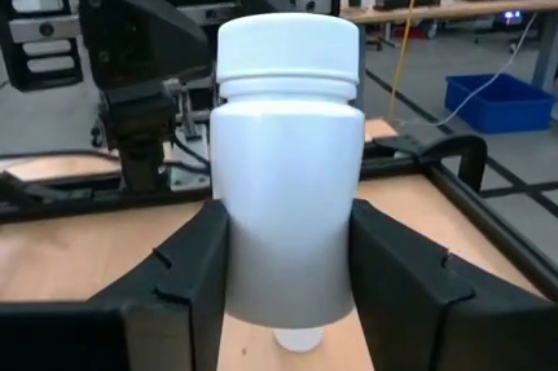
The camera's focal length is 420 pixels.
**Question:** Let's figure out how wide the white bottle located at (288, 126) is. Reply in plain English.
**Answer:** 3.5 centimeters

**Question:** I want to know how far the white bottle located at (288, 126) is from the camera. Reply in plain English.
**Answer:** Depth: 9.0 centimeters.

**Question:** What does the white bottle located at (288, 126) measure lengthwise? Reply in plain English.
**Answer:** Roughly 7.1 centimeters.

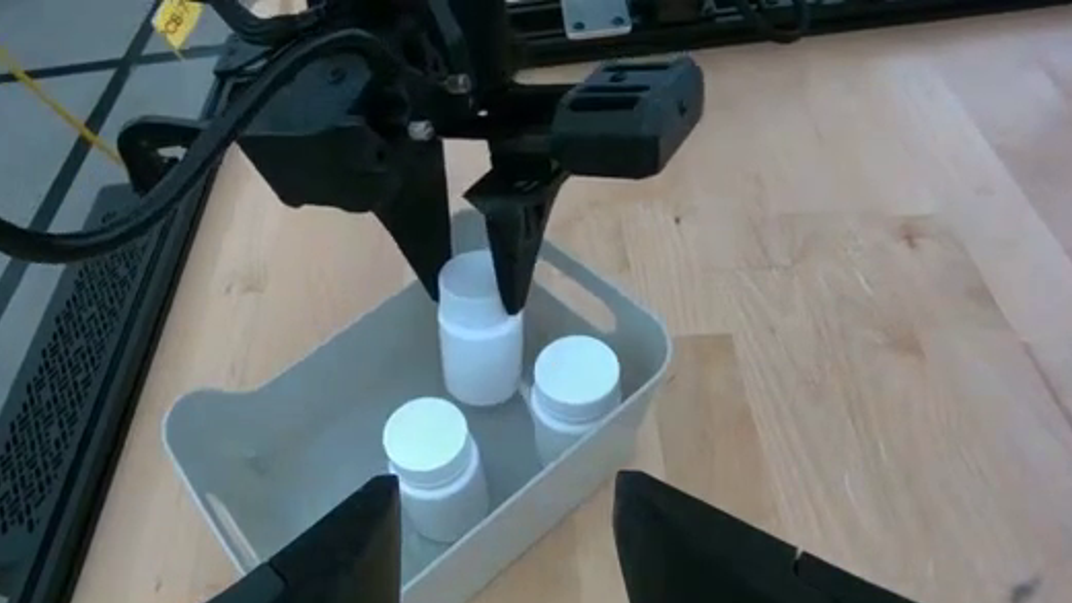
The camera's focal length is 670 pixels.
**Question:** Let's figure out how wide the white cap located at (424, 435) is. Reply in plain English.
**Answer:** 3.4 centimeters

**Question:** I want to know how far the white bottle located at (575, 371) is from the camera. Reply in plain English.
**Answer:** Depth: 28.0 centimeters.

